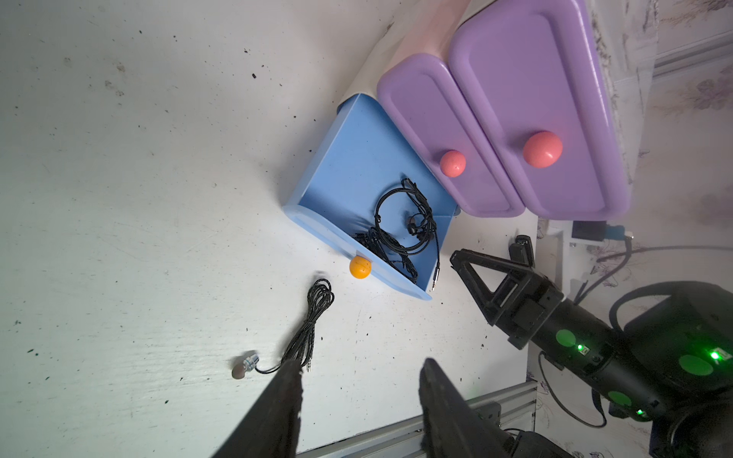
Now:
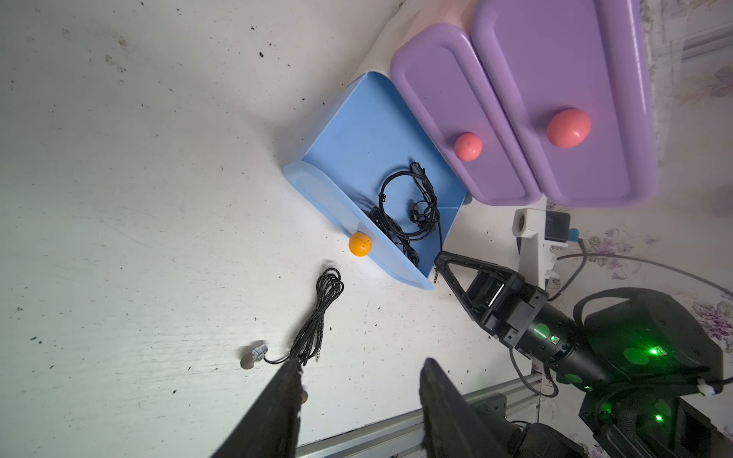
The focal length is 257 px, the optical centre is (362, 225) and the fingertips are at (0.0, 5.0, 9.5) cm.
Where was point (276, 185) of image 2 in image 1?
[268, 199]
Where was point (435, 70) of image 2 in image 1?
[418, 93]
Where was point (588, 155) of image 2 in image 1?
[563, 173]
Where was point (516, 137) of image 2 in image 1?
[497, 156]
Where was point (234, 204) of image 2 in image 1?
[227, 218]
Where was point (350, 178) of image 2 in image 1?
[346, 202]
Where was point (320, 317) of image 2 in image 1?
[310, 327]
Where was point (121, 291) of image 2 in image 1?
[116, 304]
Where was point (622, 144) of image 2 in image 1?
[592, 164]
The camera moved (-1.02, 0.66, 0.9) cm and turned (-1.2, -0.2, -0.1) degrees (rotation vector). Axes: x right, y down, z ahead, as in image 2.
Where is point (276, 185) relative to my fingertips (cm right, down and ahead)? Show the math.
In image 1: (268, 199)
Lens distortion: small
With the camera's turn undone = (268, 199) rotated by (1.2, 0.2, 0.1) degrees = (269, 193)
Shift in y = 193 - 185 = 8 px, too small to triangulate
Estimated depth ≈ 24.7 cm
Right of the camera ≈ -8.2 cm
Down from the camera ≈ -3.6 cm
From the fingertips = (right, down, depth) - fingertips = (-8.2, -3.6, 24.7) - (0.0, 5.0, 9.5) = (-8.2, -8.6, 15.2) cm
Is that point where the fingertips would close? no
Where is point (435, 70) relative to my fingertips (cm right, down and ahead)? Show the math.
In image 1: (418, 93)
Lens distortion: small
With the camera's turn undone = (418, 93) rotated by (1.2, 0.2, 0.1) degrees = (420, 86)
Shift in y = 86 - 70 = 16 px
Pixels from centre = 86 - 225 = -139 px
Depth = (focal length * move down - pixels from centre * move ahead) / shift = (257 * 0.66 - (-139) * 0.9) / 16 = (169.62 - (-125.1)) / 16 = 294.72 / 16 = 18.4 cm
Right of the camera ≈ 5.3 cm
Down from the camera ≈ -10.4 cm
From the fingertips = (right, down, depth) - fingertips = (5.3, -10.4, 18.4) - (0.0, 5.0, 9.5) = (5.3, -15.4, 8.9) cm
Is that point where the fingertips would close? no
